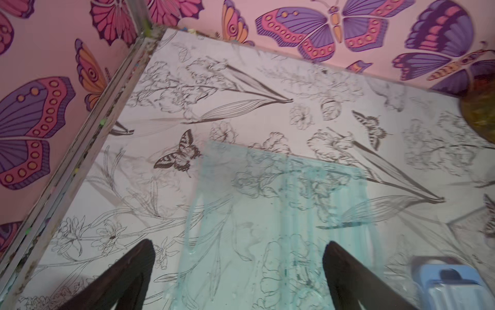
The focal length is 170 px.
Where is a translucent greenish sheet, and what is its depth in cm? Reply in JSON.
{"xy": [274, 201], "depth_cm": 29.9}
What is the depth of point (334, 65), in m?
0.483
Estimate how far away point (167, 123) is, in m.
0.339
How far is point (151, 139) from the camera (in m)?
0.323
